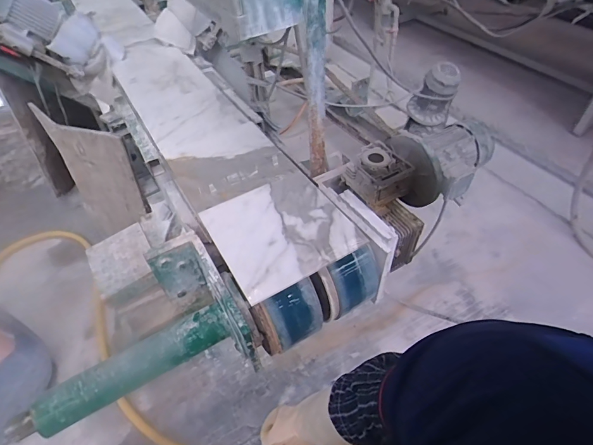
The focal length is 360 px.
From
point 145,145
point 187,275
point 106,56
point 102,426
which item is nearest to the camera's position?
point 187,275

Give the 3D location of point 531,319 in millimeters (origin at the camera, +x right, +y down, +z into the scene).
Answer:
(1011, 416, 1535)

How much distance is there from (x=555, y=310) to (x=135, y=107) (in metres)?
1.863

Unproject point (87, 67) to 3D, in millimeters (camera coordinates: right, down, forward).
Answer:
(-842, -623, 1441)

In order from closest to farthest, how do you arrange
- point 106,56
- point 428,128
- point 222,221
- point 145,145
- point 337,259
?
point 337,259, point 222,221, point 145,145, point 106,56, point 428,128

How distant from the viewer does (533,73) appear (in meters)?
2.306

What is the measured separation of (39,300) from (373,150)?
1551mm

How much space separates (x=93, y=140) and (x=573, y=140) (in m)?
2.179

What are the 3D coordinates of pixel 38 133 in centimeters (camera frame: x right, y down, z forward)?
(-120.8, -41.4, 168.0)

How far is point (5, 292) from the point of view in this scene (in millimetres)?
1587

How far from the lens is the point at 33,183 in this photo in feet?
6.509

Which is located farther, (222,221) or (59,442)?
(59,442)

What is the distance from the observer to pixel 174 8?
1.477m

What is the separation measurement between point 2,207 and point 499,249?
99.50 inches

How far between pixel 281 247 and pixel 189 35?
1.178 m

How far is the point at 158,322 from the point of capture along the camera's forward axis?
4.346 feet

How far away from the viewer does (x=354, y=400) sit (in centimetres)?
40.5

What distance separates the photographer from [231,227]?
850mm

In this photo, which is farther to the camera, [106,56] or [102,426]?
[106,56]

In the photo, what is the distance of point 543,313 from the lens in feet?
4.990

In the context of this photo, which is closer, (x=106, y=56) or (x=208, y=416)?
(x=208, y=416)

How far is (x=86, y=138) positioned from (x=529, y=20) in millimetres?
1828

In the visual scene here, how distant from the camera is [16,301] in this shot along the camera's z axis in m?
1.561
